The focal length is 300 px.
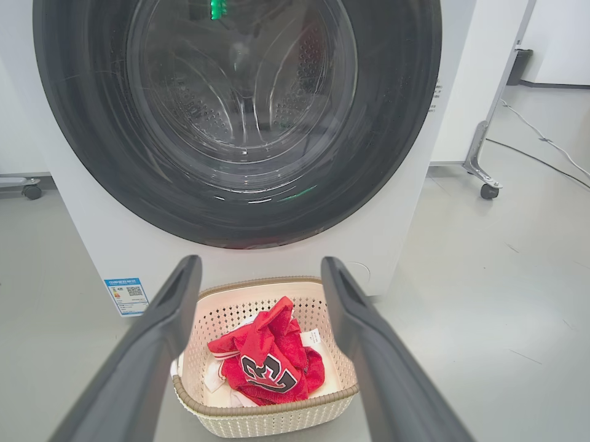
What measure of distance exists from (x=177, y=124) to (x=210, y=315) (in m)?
0.318

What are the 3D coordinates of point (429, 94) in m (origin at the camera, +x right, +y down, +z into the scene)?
(0.161, -0.153, 0.383)

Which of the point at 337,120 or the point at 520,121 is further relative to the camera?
the point at 520,121

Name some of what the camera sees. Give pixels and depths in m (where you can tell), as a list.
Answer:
- cable (575,164)
- door (236,116): 0.443 m
- basket (267,418): 0.362 m

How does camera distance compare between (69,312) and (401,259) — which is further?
(401,259)

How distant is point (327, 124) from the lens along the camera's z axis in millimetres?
449

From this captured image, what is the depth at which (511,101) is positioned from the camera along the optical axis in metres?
2.406

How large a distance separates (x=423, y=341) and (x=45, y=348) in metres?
0.752

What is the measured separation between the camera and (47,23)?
0.288m

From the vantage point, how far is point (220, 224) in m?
0.447

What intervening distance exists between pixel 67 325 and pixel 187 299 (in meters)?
0.693

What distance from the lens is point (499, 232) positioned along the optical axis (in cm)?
95.8

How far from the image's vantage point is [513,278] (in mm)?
787

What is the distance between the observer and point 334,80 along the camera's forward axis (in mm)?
420

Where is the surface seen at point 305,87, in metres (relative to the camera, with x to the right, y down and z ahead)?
(0.014, -0.184, 0.426)

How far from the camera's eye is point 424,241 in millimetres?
899

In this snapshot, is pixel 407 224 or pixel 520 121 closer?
pixel 407 224

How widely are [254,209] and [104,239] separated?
25.7cm
